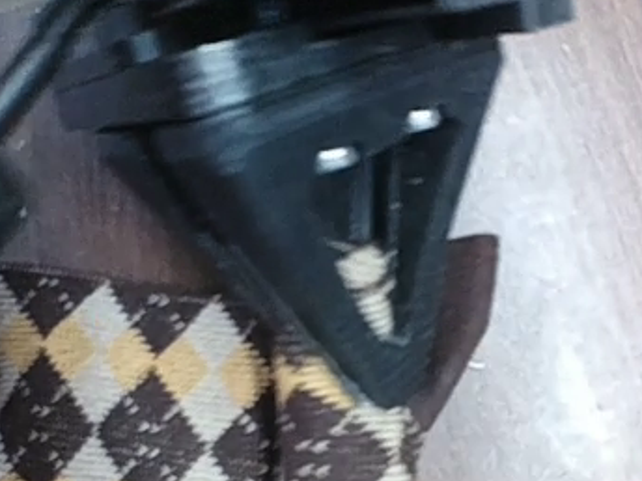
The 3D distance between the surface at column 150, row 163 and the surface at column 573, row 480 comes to 123 millimetres.
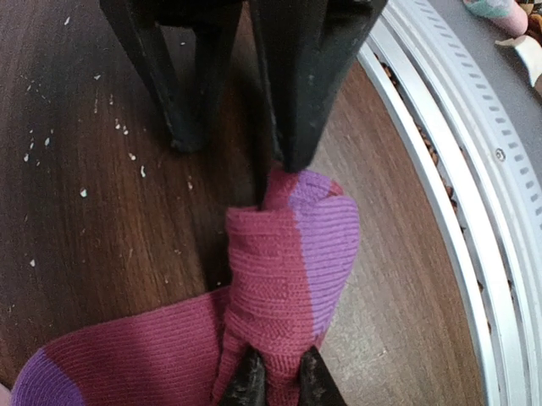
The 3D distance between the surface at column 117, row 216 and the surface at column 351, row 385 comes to 126 millimetres.
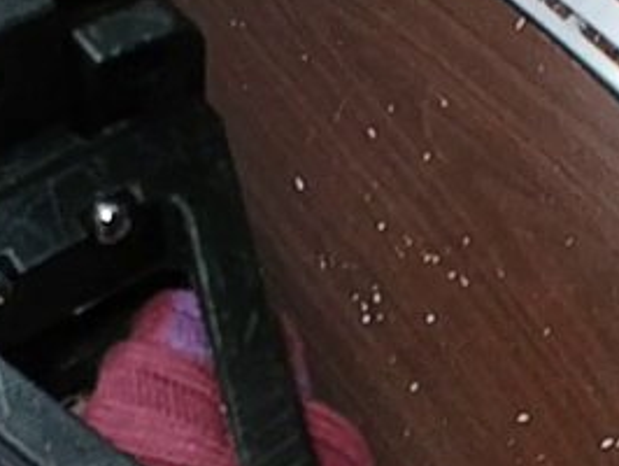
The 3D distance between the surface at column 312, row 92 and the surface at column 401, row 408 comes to 228 millimetres.
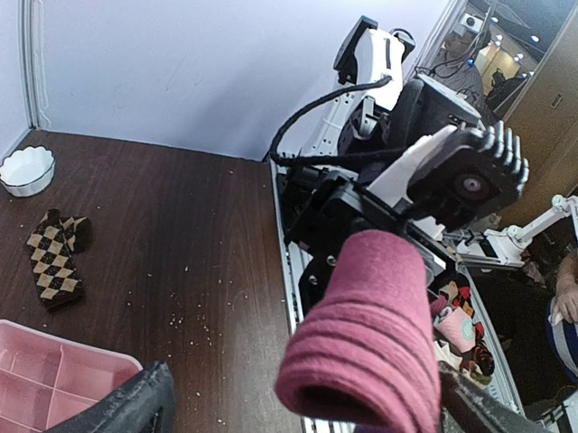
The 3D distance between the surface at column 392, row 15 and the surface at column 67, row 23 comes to 806 millimetres.
